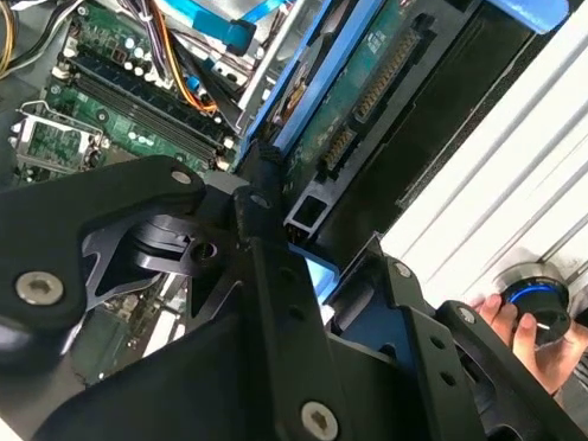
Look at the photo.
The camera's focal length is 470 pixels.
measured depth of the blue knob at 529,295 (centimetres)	45.5
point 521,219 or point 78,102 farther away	point 521,219
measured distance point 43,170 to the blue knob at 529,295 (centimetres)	47.0
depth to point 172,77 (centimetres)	33.0
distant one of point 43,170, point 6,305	point 43,170
